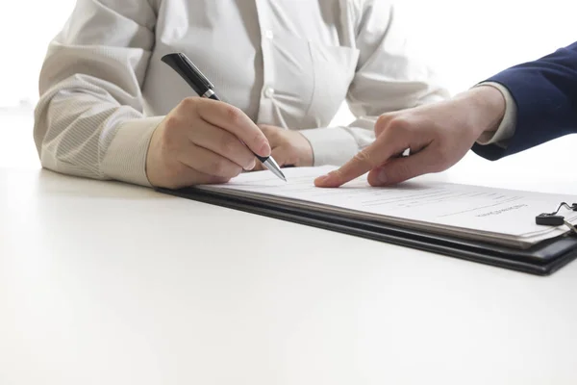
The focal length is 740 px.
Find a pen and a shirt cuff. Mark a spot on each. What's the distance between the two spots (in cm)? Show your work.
Pen: pixel (209, 93), depth ≈ 64.1 cm
Shirt cuff: pixel (130, 151), depth ≈ 66.9 cm
Difference in the image plane ≈ 8.8 cm
Depth difference = 66.9 − 64.1 = 2.8 cm
Total distance = √(difference in the image plane² + depth difference²) = √(8.8² + 2.8²) = 9.2 cm
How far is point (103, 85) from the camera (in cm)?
78.9
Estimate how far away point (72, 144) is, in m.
0.731
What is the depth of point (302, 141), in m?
0.841
